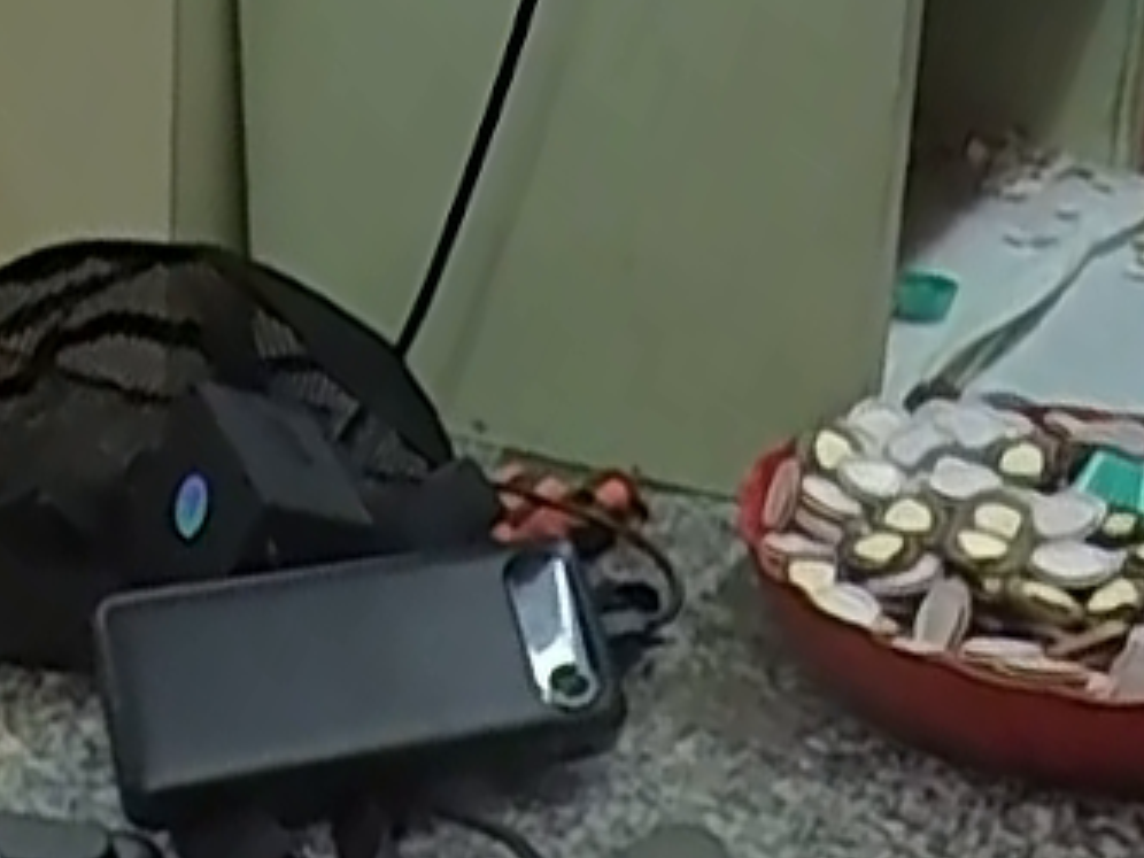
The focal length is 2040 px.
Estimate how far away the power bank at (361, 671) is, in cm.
63.2
